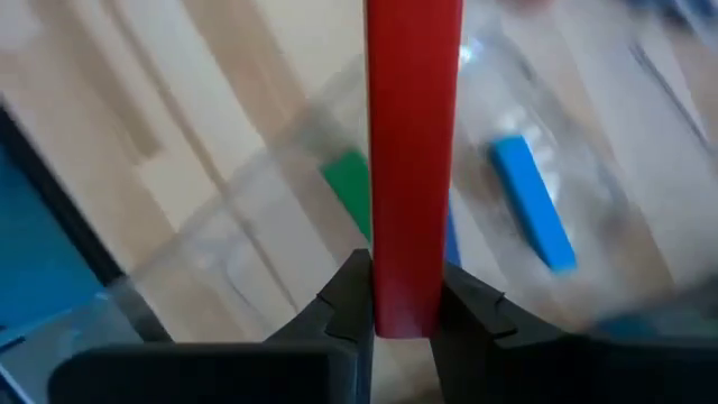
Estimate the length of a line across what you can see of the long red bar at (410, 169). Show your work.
True span ≈ 1.5 cm
Endpoints: (369, 169), (450, 169)
Apparent span = 450 - 369 = 81 px
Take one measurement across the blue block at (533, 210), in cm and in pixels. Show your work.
True span ≈ 7.8 cm
Endpoints: (502, 136), (559, 271)
Apparent span = √((559 - 502)² + (271 - 136)²) = 147 px
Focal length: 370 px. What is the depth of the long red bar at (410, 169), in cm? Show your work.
Depth = focal length · true span / apparent span = 370 · 1.5 / 81 = 6.9 cm
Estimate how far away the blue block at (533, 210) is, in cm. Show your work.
Depth = focal length · true span / apparent span = 370 · 7.8 / 147 = 19.6 cm
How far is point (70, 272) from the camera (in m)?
0.26
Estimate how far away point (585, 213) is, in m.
0.21
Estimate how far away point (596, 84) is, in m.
0.20
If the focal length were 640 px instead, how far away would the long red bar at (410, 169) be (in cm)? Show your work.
Depth = focal length · true span / apparent span = 640 · 1.5 / 81 = 11.9 cm
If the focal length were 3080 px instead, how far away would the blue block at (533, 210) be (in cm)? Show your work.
Depth = focal length · true span / apparent span = 3080 · 7.8 / 147 = 163.4 cm
